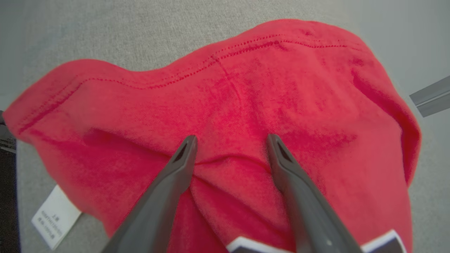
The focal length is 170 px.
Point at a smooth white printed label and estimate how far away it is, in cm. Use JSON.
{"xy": [53, 219], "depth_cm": 9.7}
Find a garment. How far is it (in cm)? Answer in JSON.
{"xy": [246, 87], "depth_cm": 11.6}
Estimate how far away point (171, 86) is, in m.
0.123
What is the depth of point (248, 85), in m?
0.116
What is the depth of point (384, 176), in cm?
9.0
